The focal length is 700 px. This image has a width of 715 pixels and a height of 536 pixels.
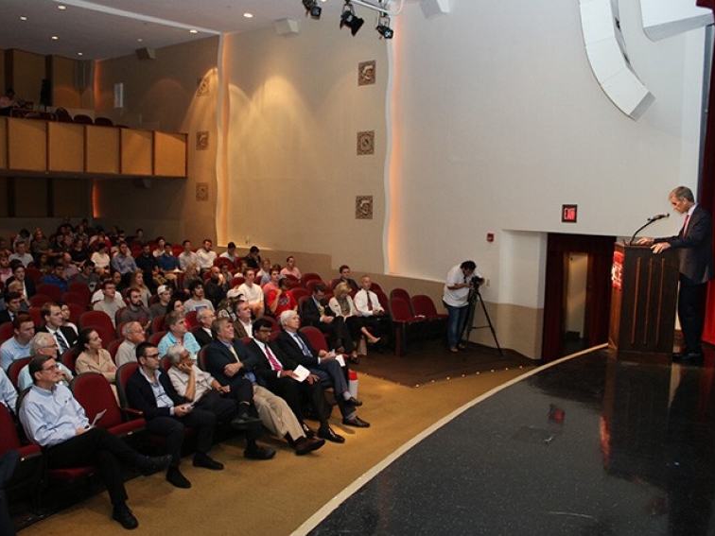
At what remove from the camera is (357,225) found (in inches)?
422

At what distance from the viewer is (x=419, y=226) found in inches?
393

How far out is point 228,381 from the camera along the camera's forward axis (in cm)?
542

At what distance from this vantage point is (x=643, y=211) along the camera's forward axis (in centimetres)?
757

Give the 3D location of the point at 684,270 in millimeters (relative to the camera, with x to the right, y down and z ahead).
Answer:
(2369, 21, 5114)

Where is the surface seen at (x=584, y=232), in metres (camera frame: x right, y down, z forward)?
(2.64, -0.42, 8.15)

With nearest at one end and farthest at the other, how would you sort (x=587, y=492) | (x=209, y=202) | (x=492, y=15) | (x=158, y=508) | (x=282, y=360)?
1. (x=587, y=492)
2. (x=158, y=508)
3. (x=282, y=360)
4. (x=492, y=15)
5. (x=209, y=202)

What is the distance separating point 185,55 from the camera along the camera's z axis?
536 inches

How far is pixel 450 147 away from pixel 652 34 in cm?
313

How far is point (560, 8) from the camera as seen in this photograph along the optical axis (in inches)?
323

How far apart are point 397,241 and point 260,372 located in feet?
16.6

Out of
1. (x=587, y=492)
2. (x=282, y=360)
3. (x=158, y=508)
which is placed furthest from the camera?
(x=282, y=360)

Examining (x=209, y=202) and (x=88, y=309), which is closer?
(x=88, y=309)

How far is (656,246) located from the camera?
4869mm

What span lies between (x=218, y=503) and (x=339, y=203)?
23.0 feet

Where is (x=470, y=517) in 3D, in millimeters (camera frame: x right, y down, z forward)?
(456, 1009, 2826)

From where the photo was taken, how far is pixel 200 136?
44.1 ft

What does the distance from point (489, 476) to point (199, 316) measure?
11.9 ft

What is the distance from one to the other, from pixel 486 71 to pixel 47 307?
19.8 ft

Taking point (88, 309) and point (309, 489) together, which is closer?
point (309, 489)

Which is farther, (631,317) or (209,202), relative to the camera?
(209,202)

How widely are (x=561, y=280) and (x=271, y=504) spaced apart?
18.1ft

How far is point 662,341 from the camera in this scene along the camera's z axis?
5.06m
